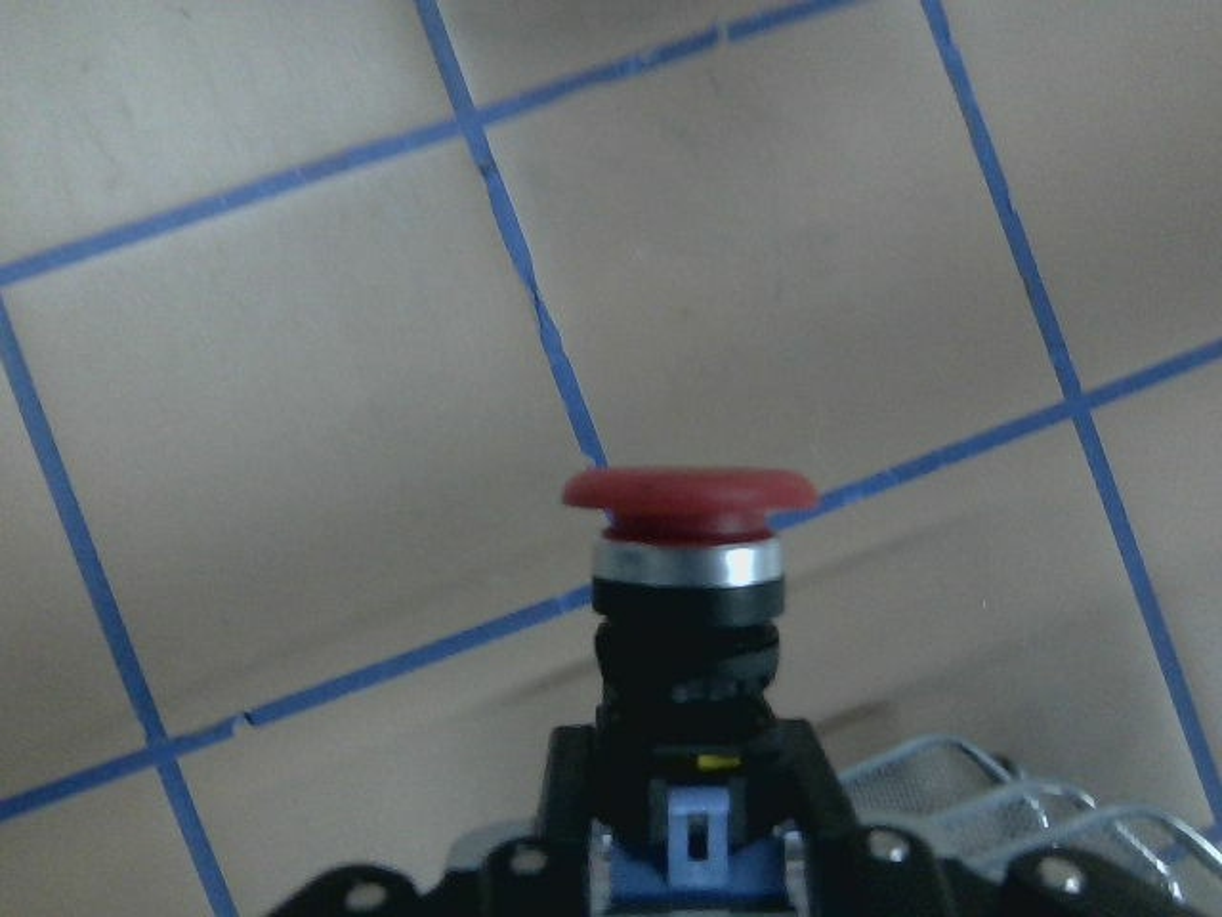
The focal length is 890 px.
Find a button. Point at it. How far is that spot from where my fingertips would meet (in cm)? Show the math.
Where the fingertips would meet: at (680, 778), depth ≈ 16.0 cm
Button: at (688, 503), depth ≈ 13.4 cm
Ahead = object depth - fingertip depth = 13.4 - 16.0 = -2.6 cm
Right of the fingertips ≈ -0.1 cm
Down from the fingertips ≈ -5.1 cm
Distance = sqrt(ahead^2 + right^2 + down^2) = sqrt((-2.6)^2 + (-0.1)^2 + (-5.1)^2) = 5.7 cm
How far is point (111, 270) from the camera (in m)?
0.419
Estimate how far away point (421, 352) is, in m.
0.428
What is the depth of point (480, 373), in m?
0.430
